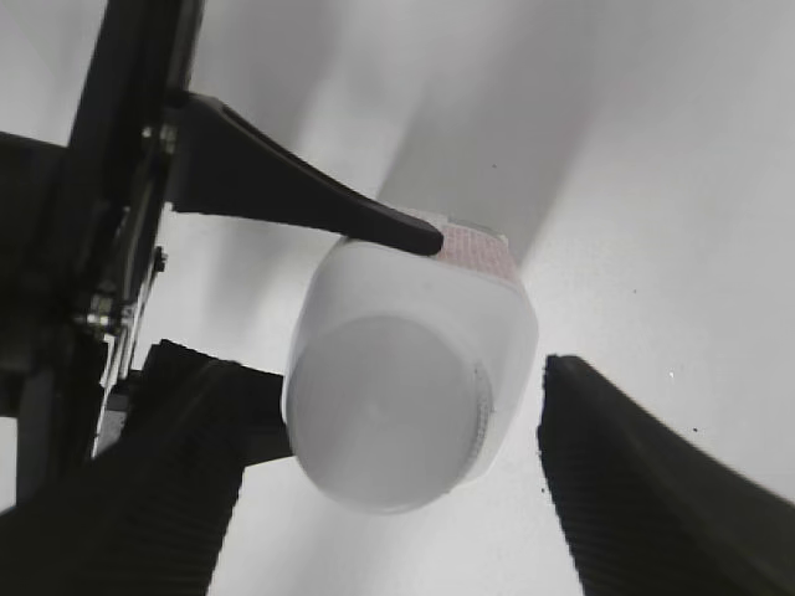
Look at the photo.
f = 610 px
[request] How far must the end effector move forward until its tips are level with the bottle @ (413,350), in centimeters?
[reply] That'd be 0.6 cm.
